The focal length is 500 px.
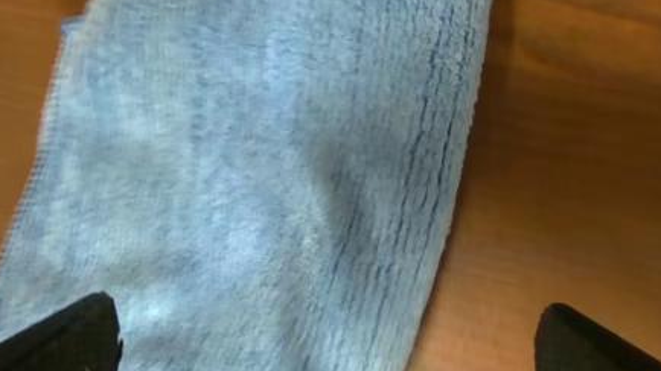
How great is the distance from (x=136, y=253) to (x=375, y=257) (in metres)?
0.08

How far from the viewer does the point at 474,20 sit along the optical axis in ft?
0.45

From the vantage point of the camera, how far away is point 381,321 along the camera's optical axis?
0.486 feet

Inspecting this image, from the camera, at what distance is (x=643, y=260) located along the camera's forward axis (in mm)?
147

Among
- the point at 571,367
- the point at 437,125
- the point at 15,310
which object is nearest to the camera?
the point at 571,367

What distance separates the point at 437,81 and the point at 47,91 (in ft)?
0.52

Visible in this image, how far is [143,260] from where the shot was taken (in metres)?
0.17

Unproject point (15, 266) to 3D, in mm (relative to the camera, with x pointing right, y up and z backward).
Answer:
(-121, -31, -189)

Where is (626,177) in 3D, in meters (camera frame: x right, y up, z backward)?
(0.088, 0.003, -0.147)

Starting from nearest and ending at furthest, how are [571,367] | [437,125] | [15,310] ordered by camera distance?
[571,367] < [437,125] < [15,310]

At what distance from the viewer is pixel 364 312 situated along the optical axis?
0.15m

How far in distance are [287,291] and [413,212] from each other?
0.150 feet

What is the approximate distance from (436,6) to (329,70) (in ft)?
0.12

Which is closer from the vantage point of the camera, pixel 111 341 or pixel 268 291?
pixel 111 341

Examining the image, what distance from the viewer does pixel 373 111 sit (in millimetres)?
146

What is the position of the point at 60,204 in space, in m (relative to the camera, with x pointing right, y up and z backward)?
(-0.100, -0.007, -0.181)

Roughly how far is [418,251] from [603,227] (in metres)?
0.06

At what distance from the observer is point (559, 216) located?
0.499 feet

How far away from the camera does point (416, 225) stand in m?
0.15

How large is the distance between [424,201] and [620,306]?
0.07 metres

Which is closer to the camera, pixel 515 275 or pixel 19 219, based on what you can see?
pixel 515 275

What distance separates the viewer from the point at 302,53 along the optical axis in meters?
0.15

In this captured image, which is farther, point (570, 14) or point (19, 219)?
point (19, 219)
